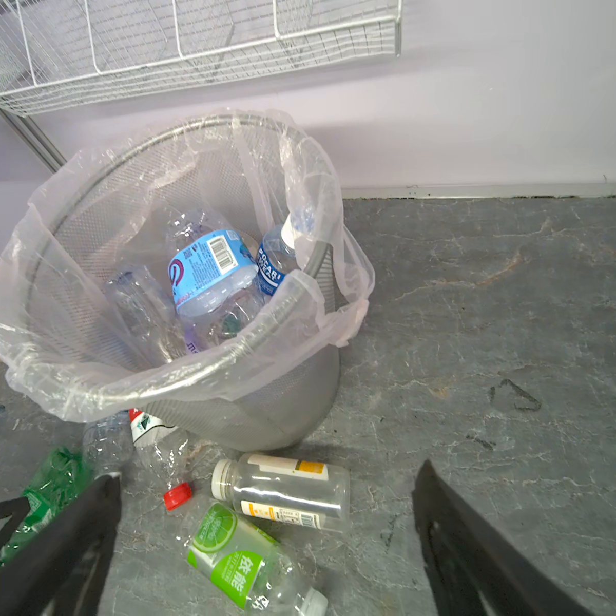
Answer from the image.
Input: How far should I advance the hand so its fingertips are level with the light-blue-labelled bottle near (210, 267)? Measure in cm.
Output: 25.1 cm
Input: Lateral offset, tool tip to the light-blue-labelled bottle near (210, 267)? Measure in cm.
Output: 5.0 cm to the left
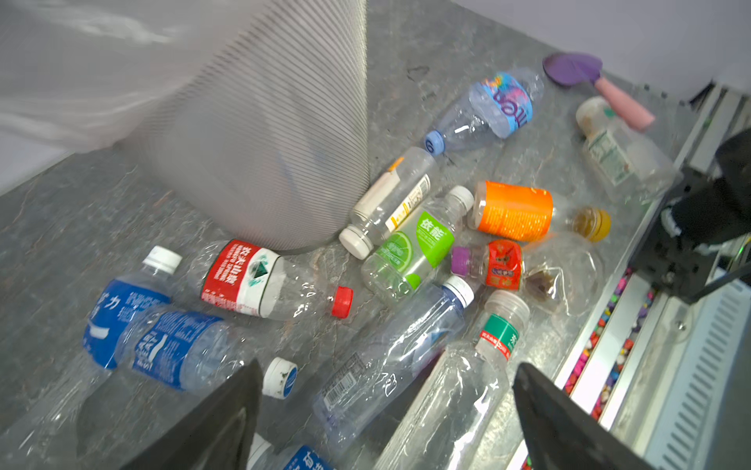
Input: How far should I advance the hand so its fingertips are level with the bin near (260, 142)? Measure in cm.
Output: 12.6 cm
Input: Lateral offset, tool tip to the bin near (260, 142)? Measure in cm.
Output: 7.9 cm to the left
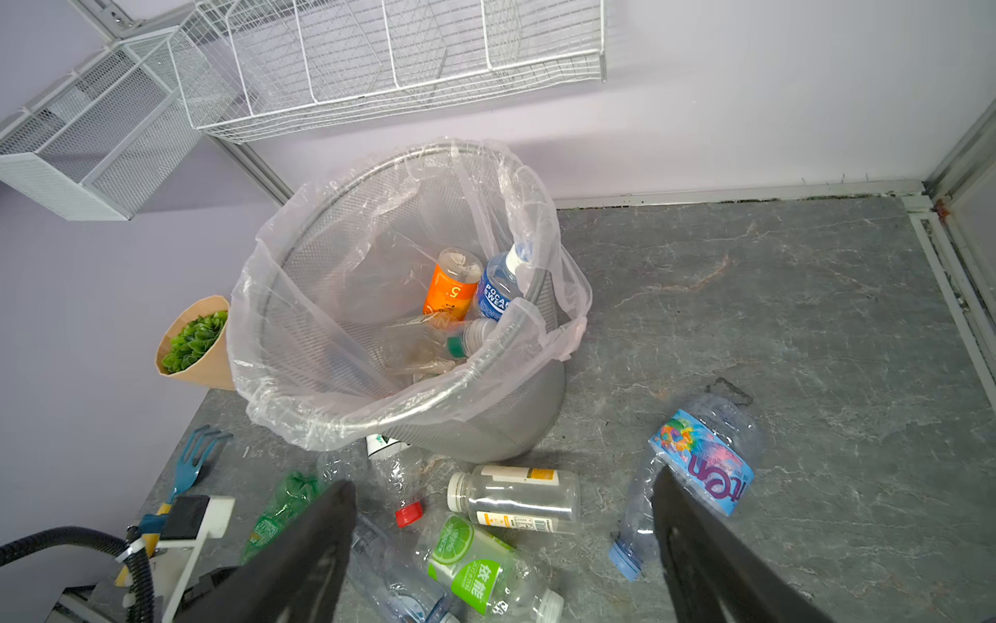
Input: How far should I advance the hand so its fingertips are level with the bin near (485, 431)? Measure in cm.
Output: 17.9 cm
Input: Lateral offset, tool tip to the bin near (485, 431)? Measure in cm.
Output: 1.4 cm to the left
